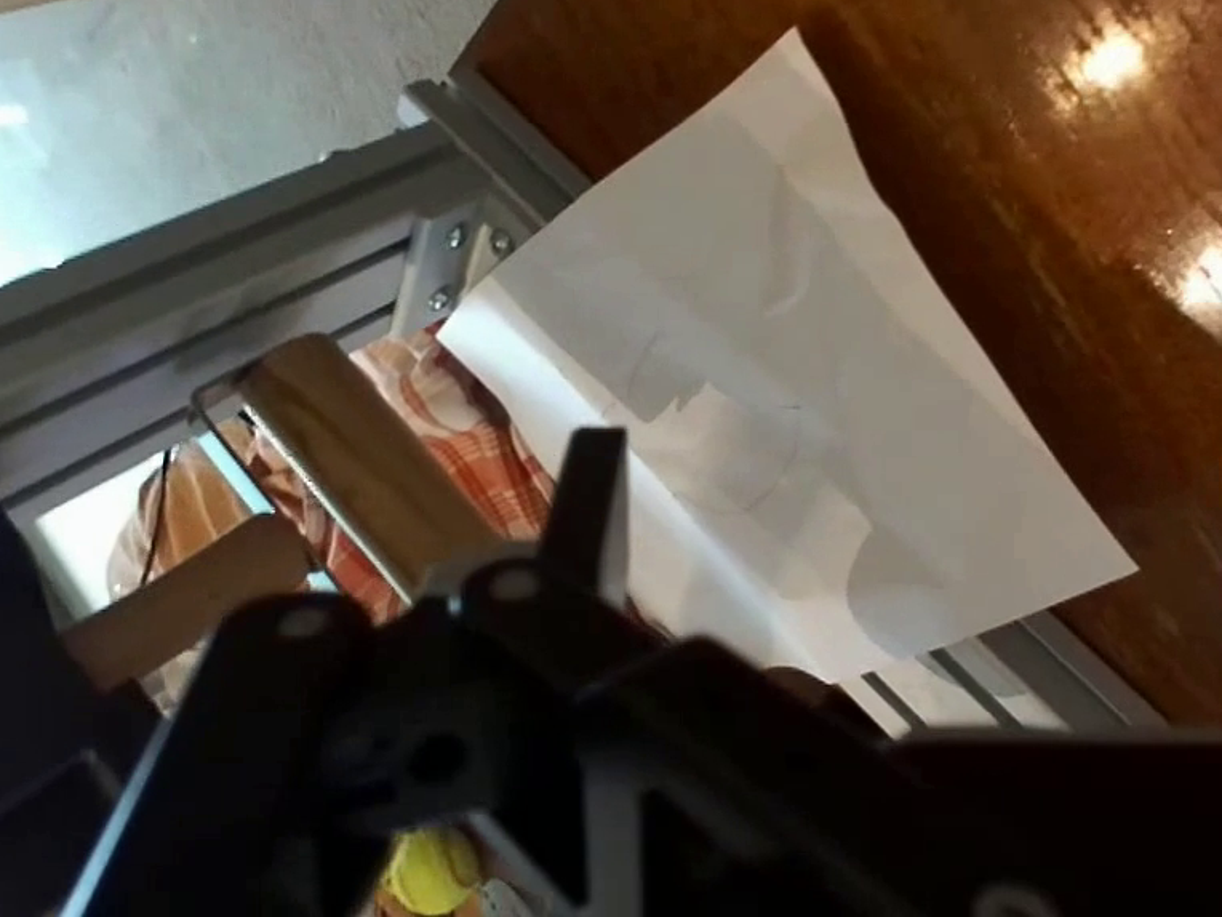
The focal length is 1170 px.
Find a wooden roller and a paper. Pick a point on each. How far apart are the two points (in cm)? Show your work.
Wooden roller: at (341, 434), depth ≈ 41.1 cm
Paper: at (717, 314), depth ≈ 45.1 cm
Gap in the image plane ≈ 13.9 cm
Depth gap = 45.1 − 41.1 = 4.0 cm
Total distance = √(gap in the image plane² + depth gap²) = √(13.9² + 4.0²) = 14.5 cm
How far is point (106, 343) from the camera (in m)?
0.38
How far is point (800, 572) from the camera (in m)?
0.47
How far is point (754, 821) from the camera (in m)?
0.08
